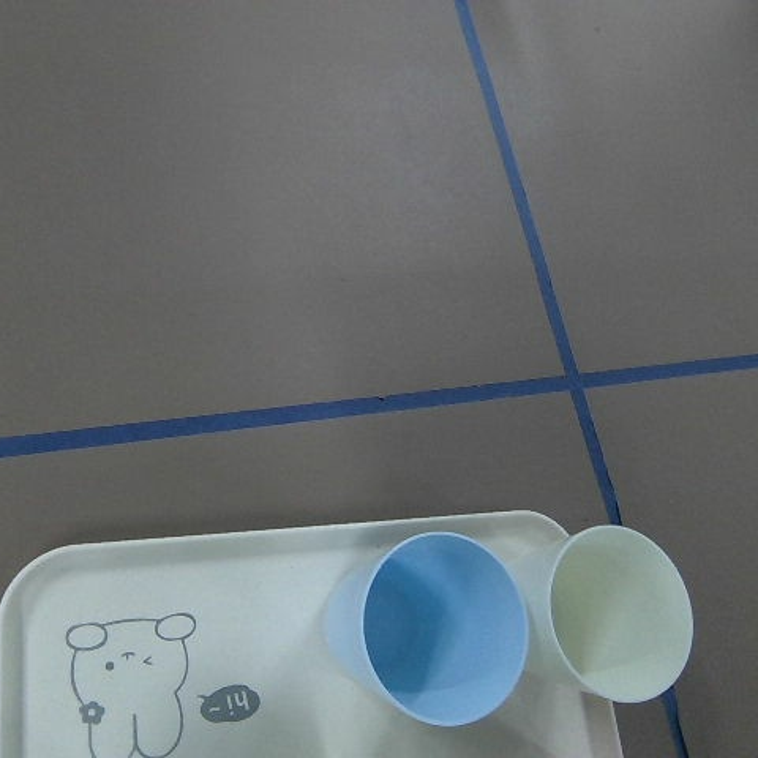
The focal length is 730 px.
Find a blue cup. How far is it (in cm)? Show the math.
Location: (424, 624)
Opposite edges: (382, 556), (487, 713)
Apparent size = √((487 − 382)² + (713 − 556)²) = 189 px
Physical size ≈ 9.0 cm
Depth = focal length × physical size ÷ apparent size = 730 × 9.0 ÷ 189 = 34.8 cm
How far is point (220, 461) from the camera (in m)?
0.388
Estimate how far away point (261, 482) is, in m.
0.391
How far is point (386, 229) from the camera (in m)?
0.463
